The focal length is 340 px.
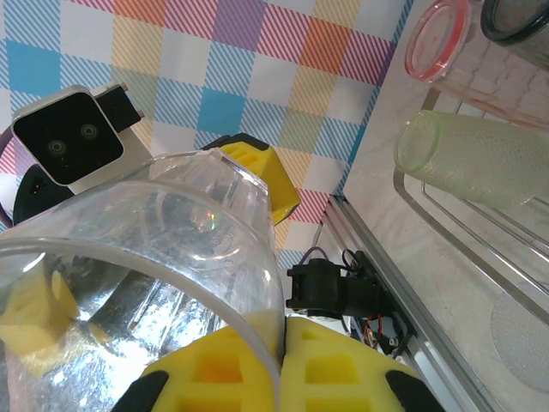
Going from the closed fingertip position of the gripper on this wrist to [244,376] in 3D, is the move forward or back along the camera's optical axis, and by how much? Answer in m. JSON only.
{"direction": "back", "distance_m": 0.030}

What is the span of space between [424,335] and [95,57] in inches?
27.99

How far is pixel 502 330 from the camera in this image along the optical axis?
0.338m

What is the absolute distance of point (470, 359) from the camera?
0.367 m

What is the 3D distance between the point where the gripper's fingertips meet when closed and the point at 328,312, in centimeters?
43.1

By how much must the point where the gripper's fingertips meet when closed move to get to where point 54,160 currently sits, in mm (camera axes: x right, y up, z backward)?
(-117, 60, -86)

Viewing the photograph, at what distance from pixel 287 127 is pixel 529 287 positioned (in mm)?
523

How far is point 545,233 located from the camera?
31.3 cm

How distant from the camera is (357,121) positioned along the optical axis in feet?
2.448

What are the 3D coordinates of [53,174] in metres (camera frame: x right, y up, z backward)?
(-0.118, 0.018, -0.182)

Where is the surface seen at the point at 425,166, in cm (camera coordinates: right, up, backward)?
(13.1, 3.5, -28.4)

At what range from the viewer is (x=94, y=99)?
179 millimetres

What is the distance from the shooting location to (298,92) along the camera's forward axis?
69.9cm

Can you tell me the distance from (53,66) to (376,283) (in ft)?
2.267

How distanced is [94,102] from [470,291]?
41.0 cm

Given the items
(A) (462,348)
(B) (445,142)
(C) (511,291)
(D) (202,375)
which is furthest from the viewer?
(A) (462,348)

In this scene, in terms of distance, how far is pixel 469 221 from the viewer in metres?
0.399

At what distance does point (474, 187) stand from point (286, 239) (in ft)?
1.917

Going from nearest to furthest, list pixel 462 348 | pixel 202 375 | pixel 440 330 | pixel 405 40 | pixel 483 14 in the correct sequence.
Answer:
pixel 202 375 < pixel 483 14 < pixel 462 348 < pixel 440 330 < pixel 405 40

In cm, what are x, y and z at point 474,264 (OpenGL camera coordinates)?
(23.4, -6.6, -38.3)

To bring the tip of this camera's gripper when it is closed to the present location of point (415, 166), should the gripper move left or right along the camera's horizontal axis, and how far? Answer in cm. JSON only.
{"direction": "right", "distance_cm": 12.6}

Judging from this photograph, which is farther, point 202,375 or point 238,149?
point 238,149

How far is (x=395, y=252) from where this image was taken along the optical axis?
1.748 feet

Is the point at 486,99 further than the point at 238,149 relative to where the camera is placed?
Yes

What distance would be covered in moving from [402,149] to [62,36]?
62.2 centimetres

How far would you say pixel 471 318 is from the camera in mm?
375

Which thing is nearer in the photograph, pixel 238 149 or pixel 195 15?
pixel 238 149
